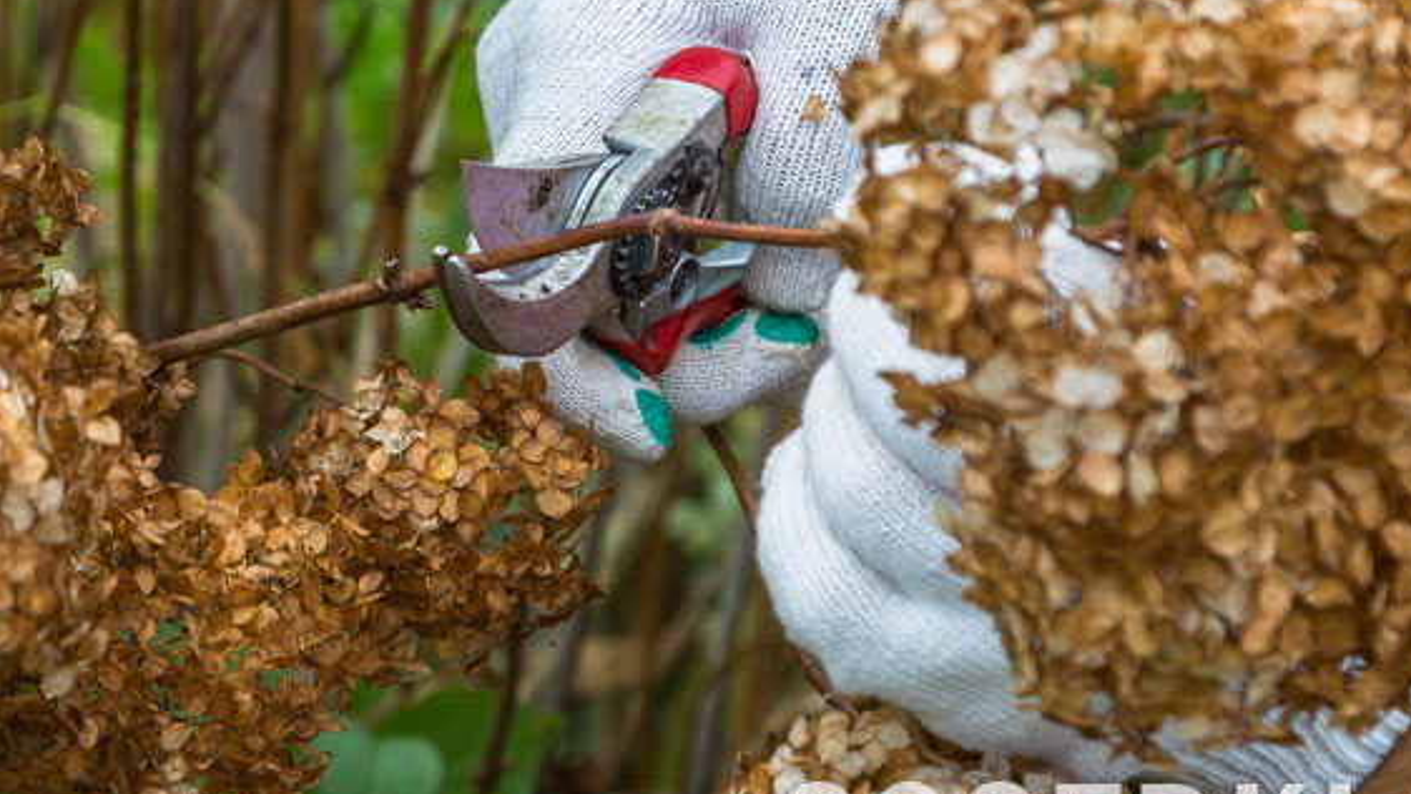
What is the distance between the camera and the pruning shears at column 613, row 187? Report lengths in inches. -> around 33.6 in
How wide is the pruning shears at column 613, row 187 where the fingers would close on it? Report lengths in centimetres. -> around 5.1 cm
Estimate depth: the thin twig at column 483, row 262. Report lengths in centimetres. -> around 80.1 cm
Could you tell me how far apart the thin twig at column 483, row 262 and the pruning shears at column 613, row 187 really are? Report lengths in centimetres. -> around 6.1 cm
